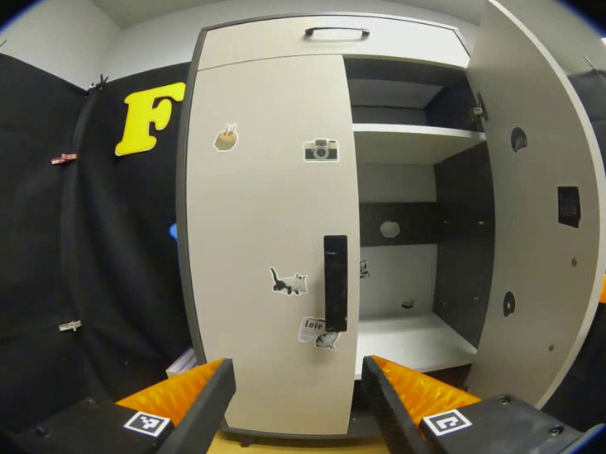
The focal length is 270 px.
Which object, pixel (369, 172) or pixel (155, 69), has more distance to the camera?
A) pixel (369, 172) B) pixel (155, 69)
B
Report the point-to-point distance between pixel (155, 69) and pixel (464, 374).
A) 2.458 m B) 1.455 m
B
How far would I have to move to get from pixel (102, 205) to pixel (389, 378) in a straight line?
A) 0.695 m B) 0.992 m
B
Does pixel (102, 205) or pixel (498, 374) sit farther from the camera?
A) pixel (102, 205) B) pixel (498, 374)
A
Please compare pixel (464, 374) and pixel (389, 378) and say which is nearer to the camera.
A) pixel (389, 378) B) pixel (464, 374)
A
